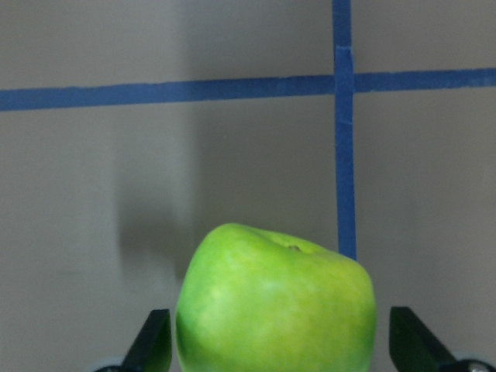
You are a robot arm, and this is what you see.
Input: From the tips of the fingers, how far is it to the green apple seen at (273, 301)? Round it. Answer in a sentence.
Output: The gap between the jaw tips and the green apple seen at (273, 301) is about 2 centimeters.
